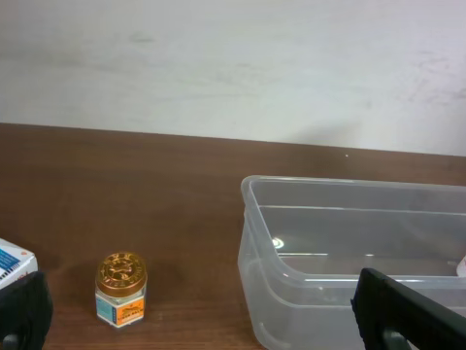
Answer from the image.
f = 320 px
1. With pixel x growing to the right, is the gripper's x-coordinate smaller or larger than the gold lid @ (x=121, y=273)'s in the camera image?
larger
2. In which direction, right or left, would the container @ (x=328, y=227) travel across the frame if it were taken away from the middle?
right
